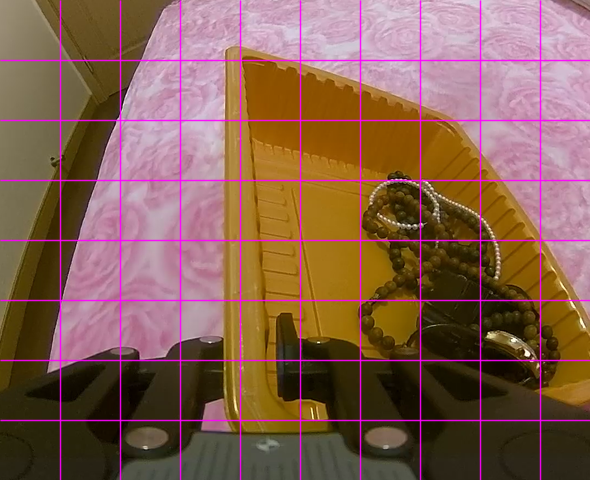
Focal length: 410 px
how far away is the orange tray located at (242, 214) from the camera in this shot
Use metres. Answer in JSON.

{"answer_m": 0.147}

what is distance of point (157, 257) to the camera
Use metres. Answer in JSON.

{"answer_m": 0.349}

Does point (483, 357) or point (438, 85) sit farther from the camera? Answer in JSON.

{"answer": "point (438, 85)"}

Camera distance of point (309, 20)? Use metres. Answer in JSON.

{"answer_m": 0.665}

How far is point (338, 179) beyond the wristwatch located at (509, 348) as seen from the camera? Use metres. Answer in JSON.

{"answer_m": 0.131}

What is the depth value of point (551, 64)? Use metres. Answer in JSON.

{"answer_m": 0.416}

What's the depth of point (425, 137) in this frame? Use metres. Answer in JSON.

{"answer_m": 0.327}

